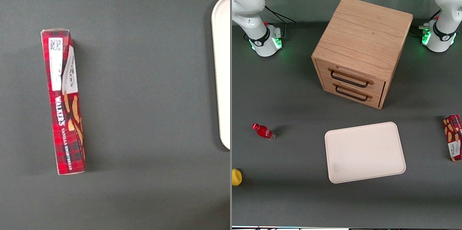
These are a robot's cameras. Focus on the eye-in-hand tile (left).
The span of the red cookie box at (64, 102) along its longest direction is 220 millimetres.
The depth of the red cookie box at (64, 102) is 439 millimetres.
